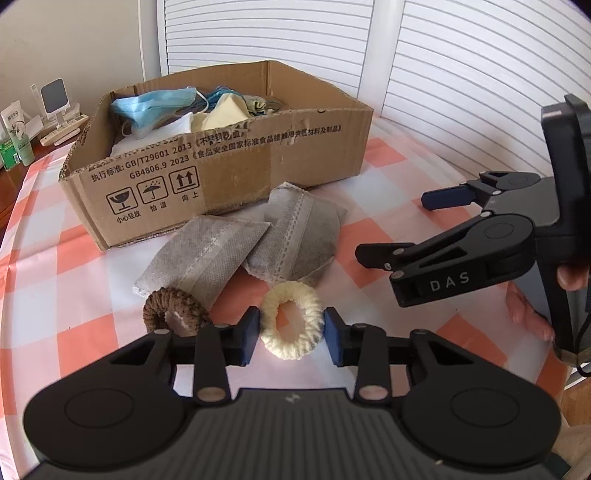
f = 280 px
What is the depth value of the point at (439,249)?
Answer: Around 14.2 centimetres.
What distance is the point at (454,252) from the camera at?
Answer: Around 12.7 centimetres.
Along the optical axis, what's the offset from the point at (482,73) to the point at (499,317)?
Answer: Around -10.5 centimetres.
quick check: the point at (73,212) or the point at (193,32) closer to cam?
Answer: The point at (73,212).
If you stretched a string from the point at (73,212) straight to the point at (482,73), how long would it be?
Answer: Around 56.6 centimetres.
